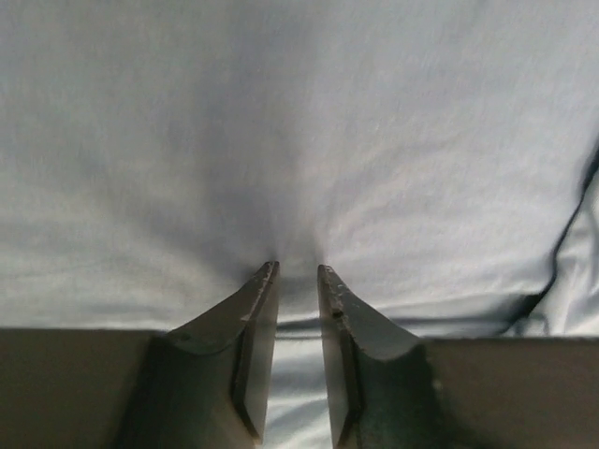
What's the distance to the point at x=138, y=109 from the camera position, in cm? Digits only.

11.6

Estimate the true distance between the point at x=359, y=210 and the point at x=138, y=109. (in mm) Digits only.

92

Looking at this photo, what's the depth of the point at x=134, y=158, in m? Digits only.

0.124

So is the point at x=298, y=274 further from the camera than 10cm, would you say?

yes

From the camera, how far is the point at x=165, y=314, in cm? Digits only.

15.1

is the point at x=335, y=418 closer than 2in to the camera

no

